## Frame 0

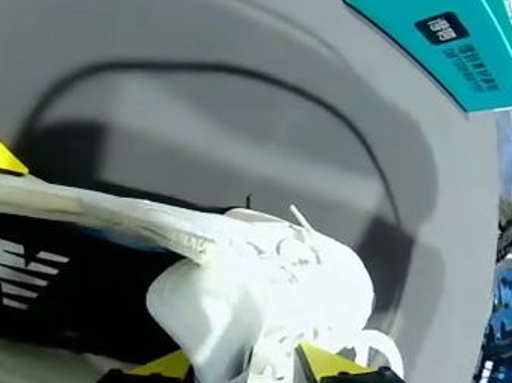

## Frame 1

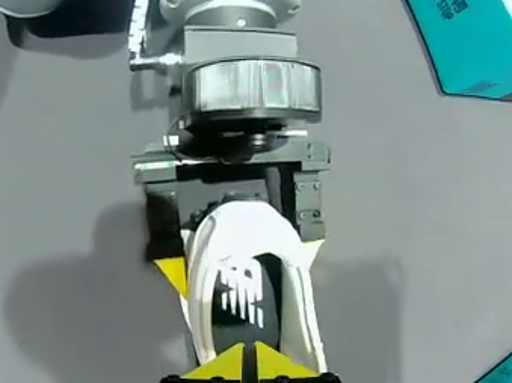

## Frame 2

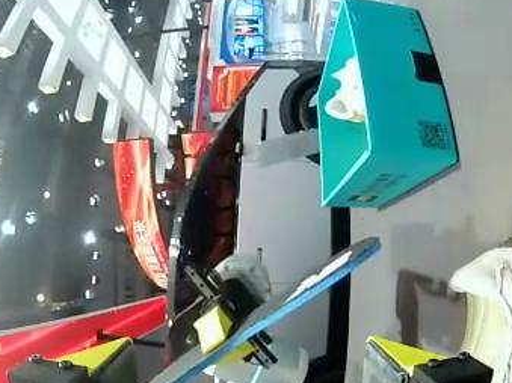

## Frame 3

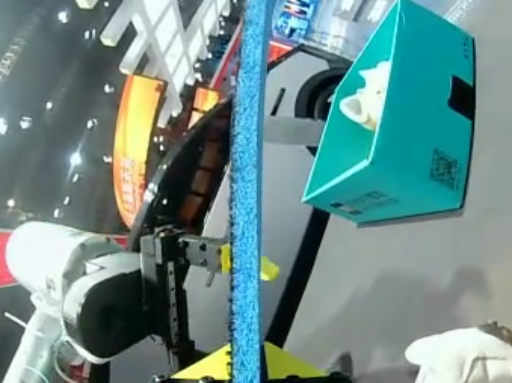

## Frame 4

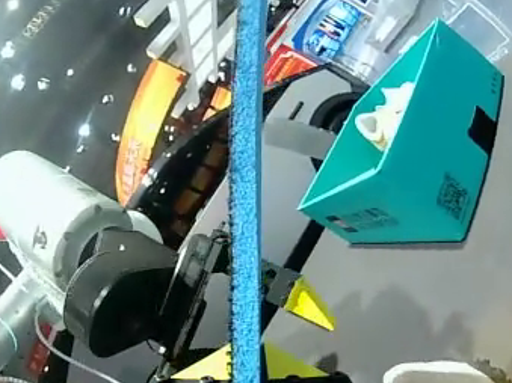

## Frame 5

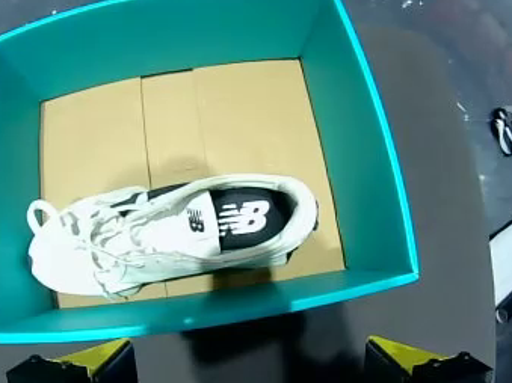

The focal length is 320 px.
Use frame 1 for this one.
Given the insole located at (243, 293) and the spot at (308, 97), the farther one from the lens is the insole located at (243, 293).
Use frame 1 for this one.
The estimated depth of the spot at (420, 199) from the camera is 314 mm.
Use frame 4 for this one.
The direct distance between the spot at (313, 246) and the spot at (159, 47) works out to 6010 mm.
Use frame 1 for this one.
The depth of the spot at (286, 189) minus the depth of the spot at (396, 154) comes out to -71 mm.
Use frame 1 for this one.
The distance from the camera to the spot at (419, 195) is 314 mm.
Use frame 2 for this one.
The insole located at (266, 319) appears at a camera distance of 196 mm.
